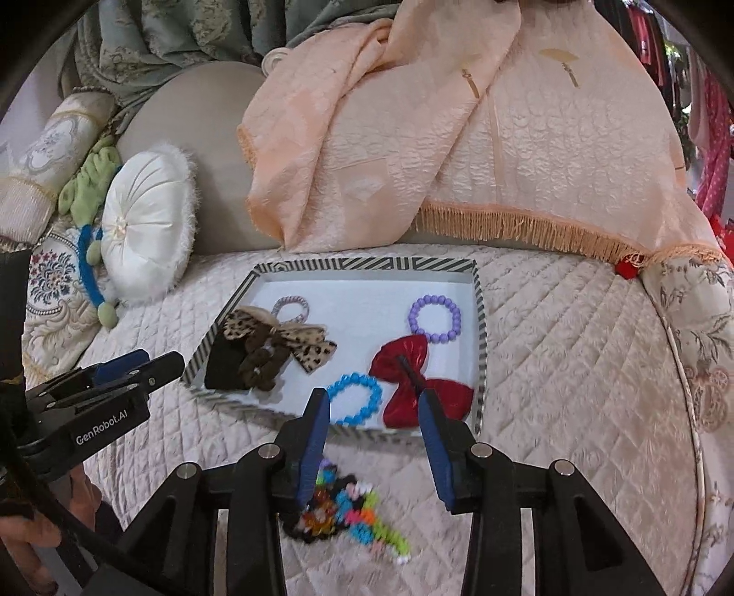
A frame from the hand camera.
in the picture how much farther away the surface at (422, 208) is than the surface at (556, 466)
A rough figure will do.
322 mm
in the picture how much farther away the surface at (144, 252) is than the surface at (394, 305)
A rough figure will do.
88 mm
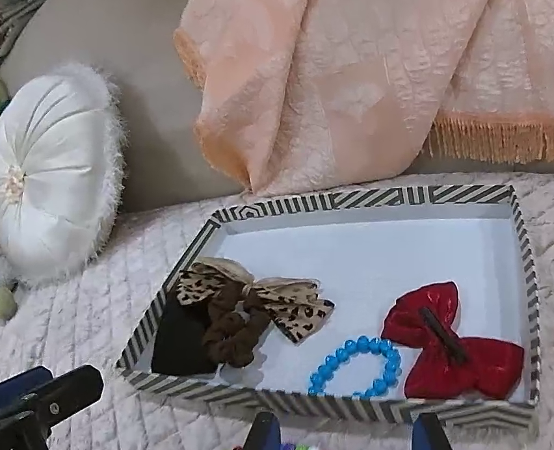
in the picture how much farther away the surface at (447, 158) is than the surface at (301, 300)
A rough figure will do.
116 mm
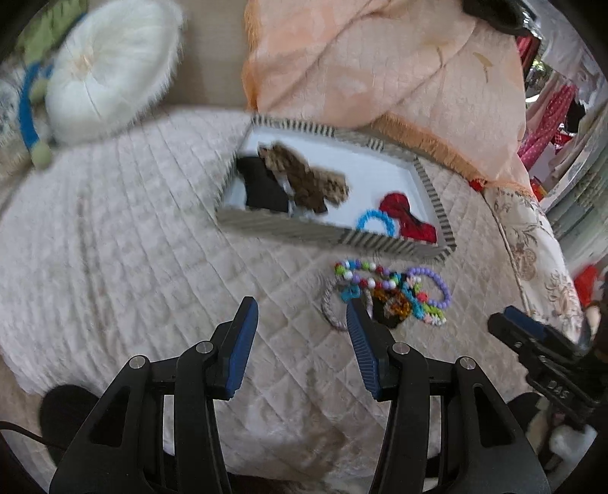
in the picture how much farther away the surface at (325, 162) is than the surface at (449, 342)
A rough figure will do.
135 mm
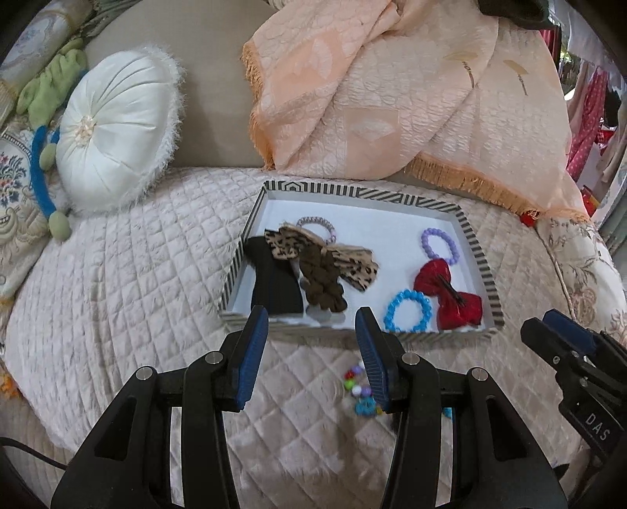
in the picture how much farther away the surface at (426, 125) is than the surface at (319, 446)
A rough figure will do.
161 mm
